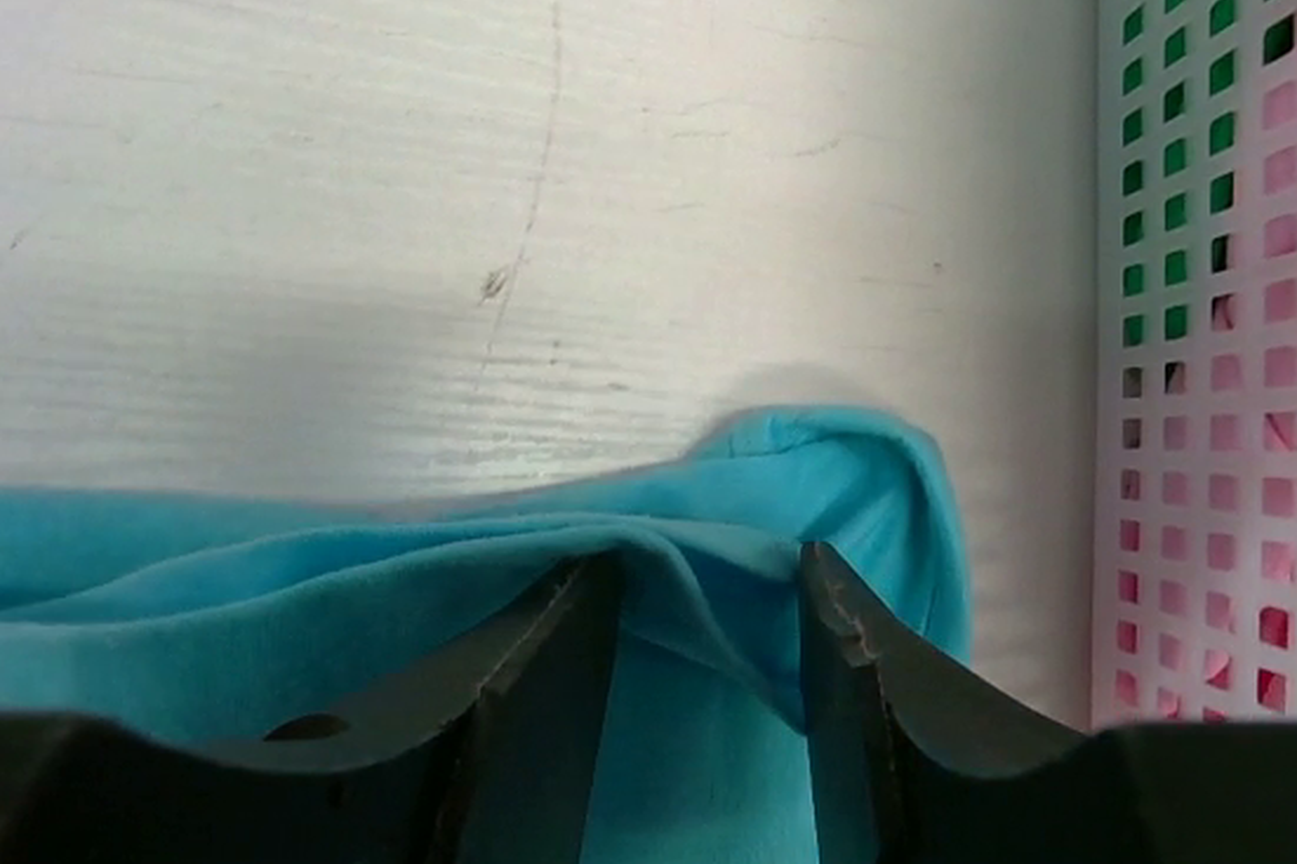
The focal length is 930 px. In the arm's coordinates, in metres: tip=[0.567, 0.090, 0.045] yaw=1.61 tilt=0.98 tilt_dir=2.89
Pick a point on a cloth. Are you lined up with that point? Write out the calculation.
Cloth: pixel (187, 617)
Where the gripper would land if it went straight down: (698, 562)
Gap right in the image ≈ -0.074 m
Gap up in the image ≈ -0.006 m
Image right, in the arm's axes = (cos(yaw), sin(yaw)) = (cos(1.61), sin(1.61)) = (-0.039, 0.999)
Image up, in the arm's axes = (-sin(yaw), cos(yaw)) = (-0.999, -0.039)
Move = gap right × image right + gap up × image up = -0.074 × (-0.039, 0.999) + (-0.006) × (-0.999, -0.039) = (0.009, -0.074) m
Target = tip + move = (0.567, 0.090) + (0.009, -0.074) = (0.576, 0.016) m
Length of the move = √(0.009² + (-0.074)²) = 0.075 m
Lined up (within 0.02 m)? 0.075 ≥ 0.02, so no
